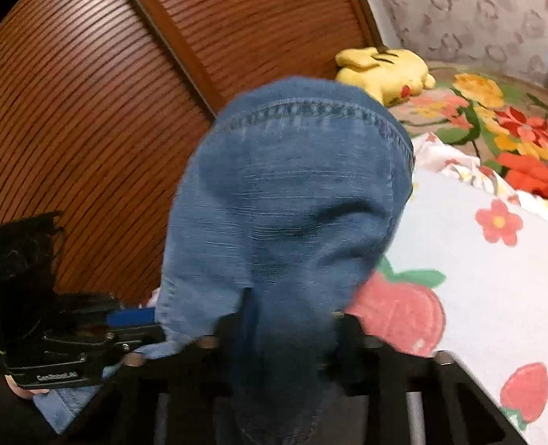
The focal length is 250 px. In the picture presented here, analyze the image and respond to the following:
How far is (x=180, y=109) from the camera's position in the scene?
0.499m

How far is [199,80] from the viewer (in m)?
0.465

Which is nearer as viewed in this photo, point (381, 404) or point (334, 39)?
point (381, 404)

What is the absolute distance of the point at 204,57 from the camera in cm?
44.3

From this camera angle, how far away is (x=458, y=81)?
58.4 centimetres

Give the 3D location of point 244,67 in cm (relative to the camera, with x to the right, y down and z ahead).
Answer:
(-7.4, -36.8, 50.2)

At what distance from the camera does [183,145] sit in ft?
1.749

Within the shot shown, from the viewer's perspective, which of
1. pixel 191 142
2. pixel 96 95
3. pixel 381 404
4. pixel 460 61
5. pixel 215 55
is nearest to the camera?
pixel 381 404

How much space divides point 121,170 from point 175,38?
0.312 meters

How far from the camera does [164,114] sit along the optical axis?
1.581ft

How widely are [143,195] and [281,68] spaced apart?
1.542ft

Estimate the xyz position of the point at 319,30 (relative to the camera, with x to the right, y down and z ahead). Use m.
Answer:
(0.124, -0.576, 0.564)

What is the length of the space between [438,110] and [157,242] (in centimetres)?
83.9

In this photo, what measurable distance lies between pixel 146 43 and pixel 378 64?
0.612 meters

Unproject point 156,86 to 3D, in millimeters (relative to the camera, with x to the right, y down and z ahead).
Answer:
(-263, -303, 443)

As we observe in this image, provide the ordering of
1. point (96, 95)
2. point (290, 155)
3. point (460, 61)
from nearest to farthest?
point (290, 155)
point (96, 95)
point (460, 61)

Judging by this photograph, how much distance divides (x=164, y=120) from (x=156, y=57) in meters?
0.155

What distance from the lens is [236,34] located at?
452mm

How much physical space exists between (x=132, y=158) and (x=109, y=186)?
8.2 centimetres

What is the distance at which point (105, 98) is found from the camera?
38.5 centimetres

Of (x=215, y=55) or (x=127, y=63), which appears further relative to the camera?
(x=215, y=55)

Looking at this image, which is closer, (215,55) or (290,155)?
(290,155)

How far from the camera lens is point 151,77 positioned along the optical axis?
1.400 feet
